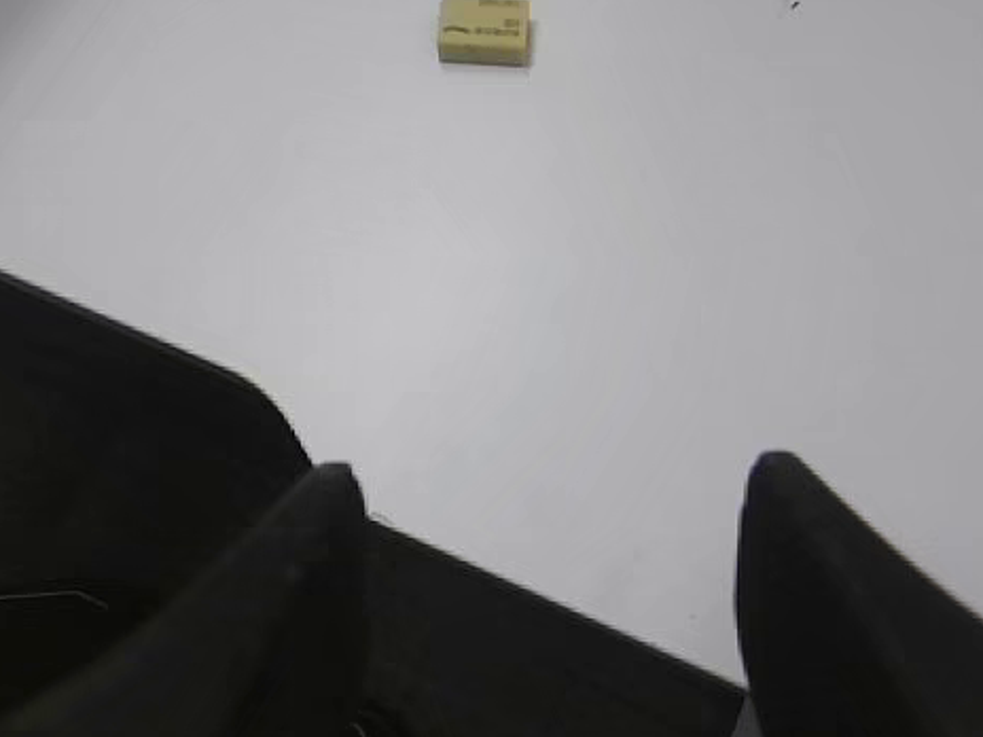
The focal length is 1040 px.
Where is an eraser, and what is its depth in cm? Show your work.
Pixel: (484, 30)
Edge pixels: (439, 28), (528, 32)
Size in the image = sqrt((528 - 439)**2 + (32 - 28)**2) = 89 px
Real size ~ 3.1 cm
Depth = focal length * real size / size in the image = 1040 * 3.1 / 89 = 36.2 cm
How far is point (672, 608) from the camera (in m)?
0.305
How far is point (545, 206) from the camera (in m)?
0.351
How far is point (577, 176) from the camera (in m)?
0.355
